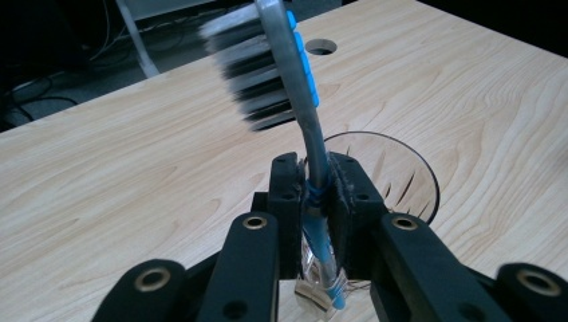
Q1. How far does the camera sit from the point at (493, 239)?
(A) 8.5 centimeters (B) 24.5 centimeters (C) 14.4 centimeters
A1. B

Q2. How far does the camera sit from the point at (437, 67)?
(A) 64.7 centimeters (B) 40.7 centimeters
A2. B

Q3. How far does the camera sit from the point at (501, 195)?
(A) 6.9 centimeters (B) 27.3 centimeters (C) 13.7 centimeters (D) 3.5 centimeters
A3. B

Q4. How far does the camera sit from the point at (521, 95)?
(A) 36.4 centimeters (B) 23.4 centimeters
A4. A

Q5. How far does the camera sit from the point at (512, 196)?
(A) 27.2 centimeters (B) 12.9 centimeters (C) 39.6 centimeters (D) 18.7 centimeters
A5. A

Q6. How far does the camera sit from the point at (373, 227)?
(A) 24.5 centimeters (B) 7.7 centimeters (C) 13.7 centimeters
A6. B

